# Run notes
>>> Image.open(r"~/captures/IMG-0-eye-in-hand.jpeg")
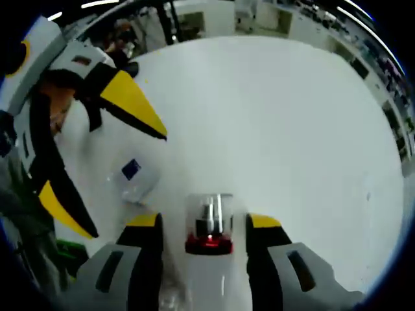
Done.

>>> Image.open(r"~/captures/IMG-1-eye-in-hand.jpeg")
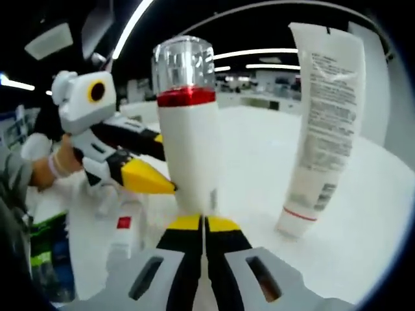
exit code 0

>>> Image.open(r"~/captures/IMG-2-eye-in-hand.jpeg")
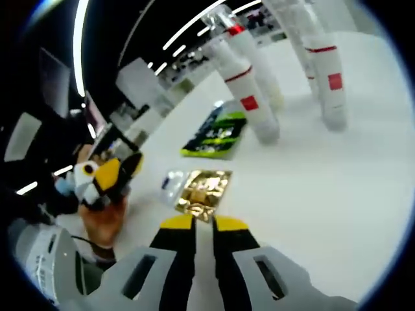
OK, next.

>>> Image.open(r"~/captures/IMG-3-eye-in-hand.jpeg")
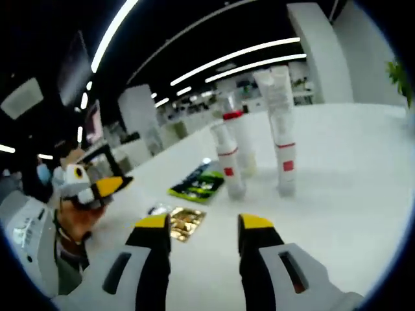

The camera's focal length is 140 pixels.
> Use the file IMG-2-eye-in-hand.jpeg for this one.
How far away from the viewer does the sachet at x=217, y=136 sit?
8.5 inches
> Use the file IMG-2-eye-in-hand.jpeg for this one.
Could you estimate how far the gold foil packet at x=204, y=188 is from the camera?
6.5 inches
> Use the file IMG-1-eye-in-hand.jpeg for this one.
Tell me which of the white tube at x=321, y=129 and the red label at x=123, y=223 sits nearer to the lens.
the white tube
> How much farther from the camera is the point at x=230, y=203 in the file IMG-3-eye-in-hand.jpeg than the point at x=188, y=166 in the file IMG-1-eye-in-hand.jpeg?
4.7 inches
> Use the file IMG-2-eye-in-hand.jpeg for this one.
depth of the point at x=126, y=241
7.3 inches
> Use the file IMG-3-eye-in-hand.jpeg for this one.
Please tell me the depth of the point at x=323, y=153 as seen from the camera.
9.1 inches
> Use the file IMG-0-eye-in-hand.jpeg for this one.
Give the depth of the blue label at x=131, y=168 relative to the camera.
5.8 inches
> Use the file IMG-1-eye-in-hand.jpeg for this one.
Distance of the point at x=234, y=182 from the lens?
7.8 inches
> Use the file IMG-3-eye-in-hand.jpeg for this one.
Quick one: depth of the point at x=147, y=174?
18.9 inches
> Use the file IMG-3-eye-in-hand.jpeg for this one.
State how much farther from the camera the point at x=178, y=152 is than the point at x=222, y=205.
15.1 inches
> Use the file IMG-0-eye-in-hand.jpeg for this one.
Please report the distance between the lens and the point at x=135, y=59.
10.0 inches
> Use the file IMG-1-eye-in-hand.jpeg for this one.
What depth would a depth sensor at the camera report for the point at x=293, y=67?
129.6 inches
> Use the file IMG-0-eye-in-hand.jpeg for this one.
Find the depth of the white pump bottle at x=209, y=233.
3.5 inches
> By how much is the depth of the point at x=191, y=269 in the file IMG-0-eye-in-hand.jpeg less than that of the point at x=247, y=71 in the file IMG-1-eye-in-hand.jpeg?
156.4 inches
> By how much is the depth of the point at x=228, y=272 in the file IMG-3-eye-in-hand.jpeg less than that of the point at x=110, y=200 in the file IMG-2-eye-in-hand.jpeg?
2.9 inches
